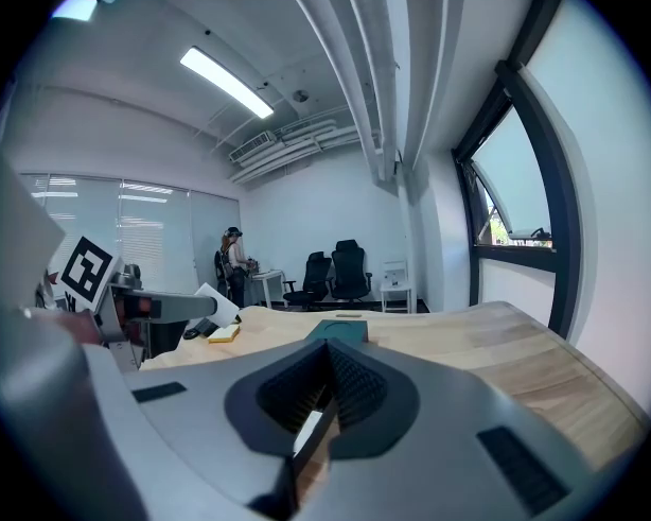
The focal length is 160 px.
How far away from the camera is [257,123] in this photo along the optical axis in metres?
2.234

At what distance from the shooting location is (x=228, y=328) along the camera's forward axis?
0.613 meters

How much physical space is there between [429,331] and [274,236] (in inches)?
119.50

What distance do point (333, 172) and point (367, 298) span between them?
2.235m

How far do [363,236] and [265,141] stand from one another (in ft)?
7.196

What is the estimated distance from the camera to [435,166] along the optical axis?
1.134 metres

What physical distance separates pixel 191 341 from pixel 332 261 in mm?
2227

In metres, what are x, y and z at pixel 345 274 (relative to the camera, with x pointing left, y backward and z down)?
(-0.307, -2.485, 0.216)

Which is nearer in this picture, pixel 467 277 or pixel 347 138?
pixel 467 277

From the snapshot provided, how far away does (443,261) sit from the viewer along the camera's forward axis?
120.1 centimetres

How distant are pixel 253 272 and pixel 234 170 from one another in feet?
7.536

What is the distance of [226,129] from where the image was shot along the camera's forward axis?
2141 millimetres

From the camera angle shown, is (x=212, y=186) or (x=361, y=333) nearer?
(x=361, y=333)

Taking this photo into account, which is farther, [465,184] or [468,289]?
[468,289]

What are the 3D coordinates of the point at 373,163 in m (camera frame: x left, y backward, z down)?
(-0.586, -1.746, -1.182)

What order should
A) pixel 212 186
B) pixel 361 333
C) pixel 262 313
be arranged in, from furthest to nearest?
pixel 212 186 → pixel 262 313 → pixel 361 333

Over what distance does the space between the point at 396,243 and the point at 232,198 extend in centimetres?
327.1

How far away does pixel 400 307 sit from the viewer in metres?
2.264

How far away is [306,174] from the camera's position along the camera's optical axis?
2753 mm

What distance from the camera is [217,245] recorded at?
2673mm

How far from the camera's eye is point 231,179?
282.6cm

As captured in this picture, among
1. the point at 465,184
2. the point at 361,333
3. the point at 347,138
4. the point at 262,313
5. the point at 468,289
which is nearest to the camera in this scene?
the point at 361,333

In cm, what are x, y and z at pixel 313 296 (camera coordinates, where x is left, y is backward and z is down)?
(18.0, -232.2, 53.1)
